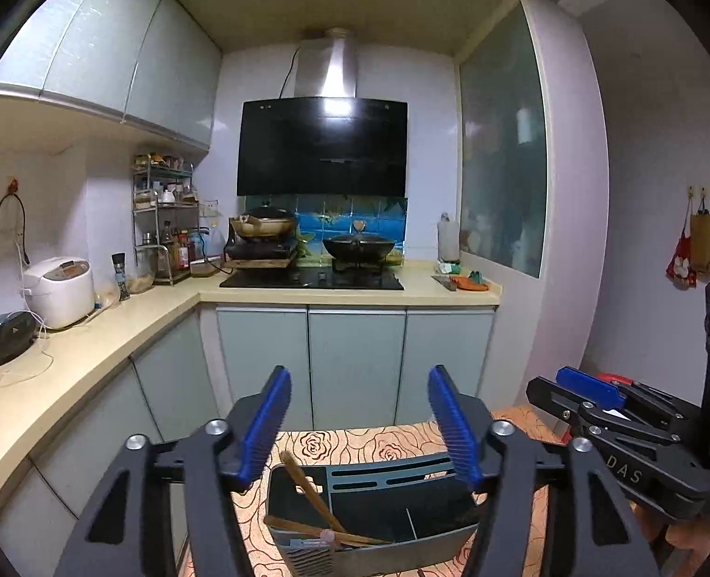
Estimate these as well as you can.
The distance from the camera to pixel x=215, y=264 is 1.3 m.
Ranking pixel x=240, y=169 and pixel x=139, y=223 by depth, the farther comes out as pixel x=240, y=169.
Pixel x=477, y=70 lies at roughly 1.1 m from the camera.
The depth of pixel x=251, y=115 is 1.2 m.
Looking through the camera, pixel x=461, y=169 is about 1.5 m away.
